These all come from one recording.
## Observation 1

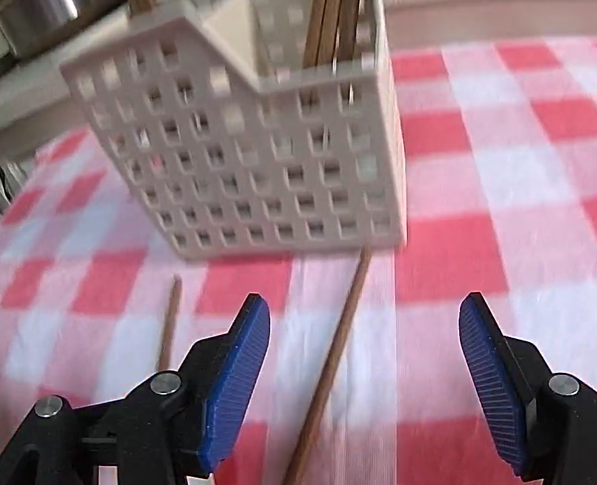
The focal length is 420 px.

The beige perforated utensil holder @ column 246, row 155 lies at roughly 18.3cm from the camera.
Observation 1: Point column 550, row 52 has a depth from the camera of 31.7cm.
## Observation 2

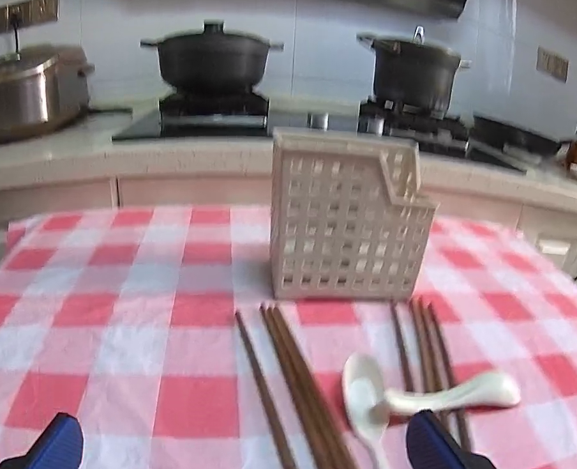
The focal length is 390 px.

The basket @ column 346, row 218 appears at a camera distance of 33.6cm.
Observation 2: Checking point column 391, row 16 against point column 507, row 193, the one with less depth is point column 507, row 193.
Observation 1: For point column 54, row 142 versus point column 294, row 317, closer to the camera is point column 294, row 317.
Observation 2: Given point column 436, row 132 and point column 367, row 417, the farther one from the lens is point column 436, row 132.
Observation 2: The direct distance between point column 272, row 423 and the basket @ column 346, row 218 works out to 18.0cm.
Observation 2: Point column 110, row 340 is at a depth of 28.9cm.
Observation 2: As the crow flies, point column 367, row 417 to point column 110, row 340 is 20.9cm.
